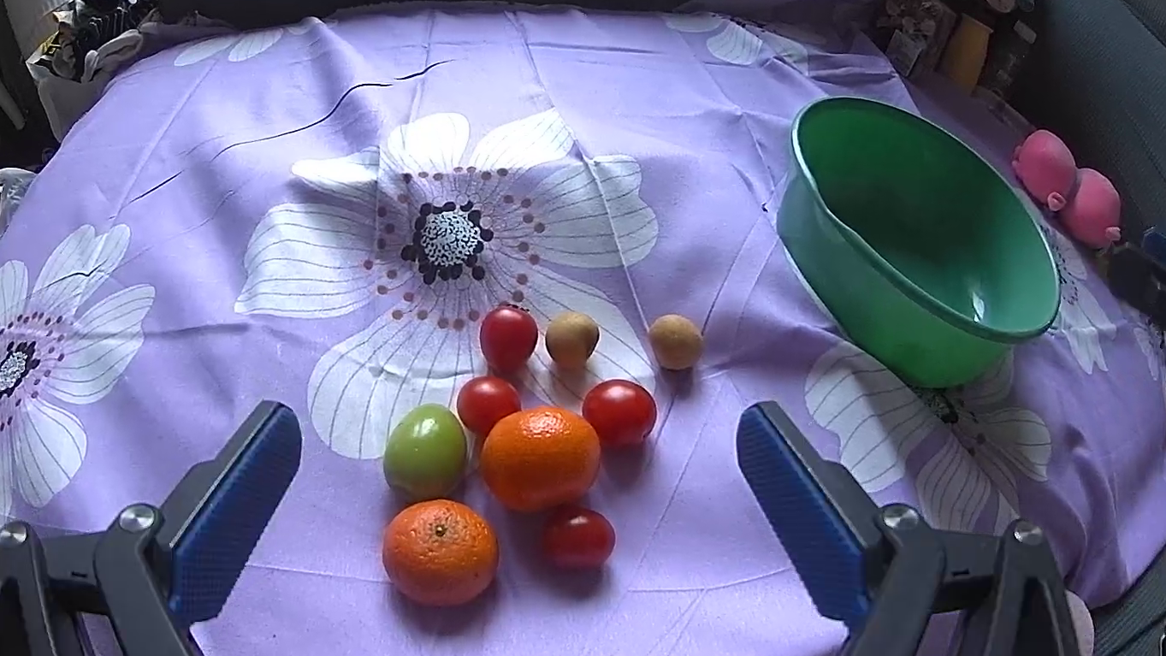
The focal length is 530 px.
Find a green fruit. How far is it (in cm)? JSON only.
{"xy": [426, 448], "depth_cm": 19.1}
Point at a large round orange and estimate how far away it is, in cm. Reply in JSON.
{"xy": [540, 456], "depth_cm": 18.1}
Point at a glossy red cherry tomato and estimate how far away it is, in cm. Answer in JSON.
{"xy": [620, 410], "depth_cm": 21.0}
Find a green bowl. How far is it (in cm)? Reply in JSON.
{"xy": [934, 267], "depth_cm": 29.2}
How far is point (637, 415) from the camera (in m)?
0.209
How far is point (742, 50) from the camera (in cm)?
47.9
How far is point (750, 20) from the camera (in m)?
0.562
